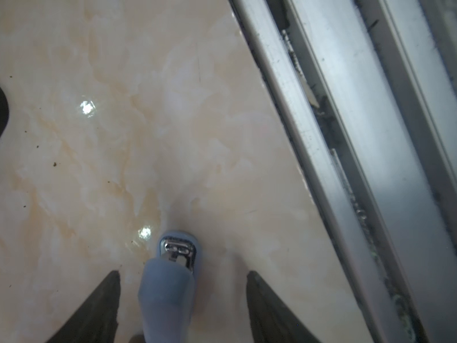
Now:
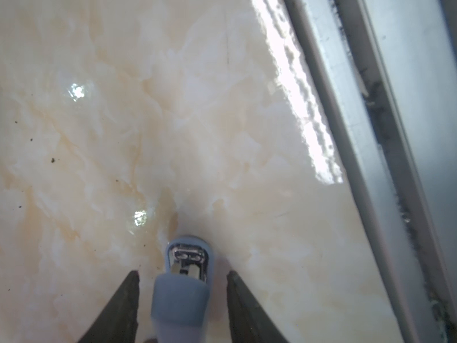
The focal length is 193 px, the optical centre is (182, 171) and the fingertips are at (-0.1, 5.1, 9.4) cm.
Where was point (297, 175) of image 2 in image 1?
[262, 175]
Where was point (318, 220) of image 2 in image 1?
[283, 216]
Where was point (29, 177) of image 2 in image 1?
[34, 180]
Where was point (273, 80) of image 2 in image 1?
[236, 95]
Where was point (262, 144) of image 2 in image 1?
[231, 149]
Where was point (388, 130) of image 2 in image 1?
[337, 136]
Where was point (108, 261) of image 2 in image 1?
[99, 257]
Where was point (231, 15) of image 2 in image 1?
[201, 43]
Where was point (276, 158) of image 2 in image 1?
[243, 161]
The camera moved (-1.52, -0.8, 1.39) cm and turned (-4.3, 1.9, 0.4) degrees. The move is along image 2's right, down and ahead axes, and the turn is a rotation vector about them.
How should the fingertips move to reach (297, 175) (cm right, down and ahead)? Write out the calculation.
Same point in image 1: (262, 175)
Lens distortion: small
Corrected for the turn = (262, 175) rotated by (4.3, -1.9, -0.4) degrees = (255, 160)
Disparity in x = 255 - 297 = -42 px
Pixels from centre = 255 - 182 = 73 px
Depth = (focal length * move right - pixels from centre * move ahead) / disparity = (193 * (-1.52) - 73 * 1.39) / (-42) = (-293.36 - 101.47) / (-42) = -394.83 / (-42) = 9.4 cm
Right of the camera = (x - centre x) * depth / focal length = (297 - 182) * 9.4 / 193 = 5.6 cm
Down from the camera = (y - centre y) * depth / focal length = (175 - 171) * 9.4 / 193 = 0.2 cm
Offset = (right, down, depth) - fingertips = (5.6, 0.2, 9.4) - (-0.1, 5.1, 9.4) = (5.7, -4.9, 0.0) cm
Between the fingers? no
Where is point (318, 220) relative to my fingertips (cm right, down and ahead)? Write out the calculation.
Same point in image 1: (283, 216)
Lens distortion: small
Corrected for the turn = (283, 216) rotated by (4.3, -1.9, -0.4) degrees = (274, 200)
Disparity in x = 274 - 318 = -44 px
Pixels from centre = 274 - 182 = 92 px
Depth = (focal length * move right - pixels from centre * move ahead) / disparity = (193 * (-1.52) - 92 * 1.39) / (-44) = (-293.36 - 127.88) / (-44) = -421.24 / (-44) = 9.6 cm
Right of the camera = (x - centre x) * depth / focal length = (318 - 182) * 9.6 / 193 = 6.8 cm
Down from the camera = (y - centre y) * depth / focal length = (220 - 171) * 9.6 / 193 = 2.4 cm
Offset = (right, down, depth) - fingertips = (6.8, 2.4, 9.6) - (-0.1, 5.1, 9.4) = (6.9, -2.7, 0.2) cm
Between the fingers? no
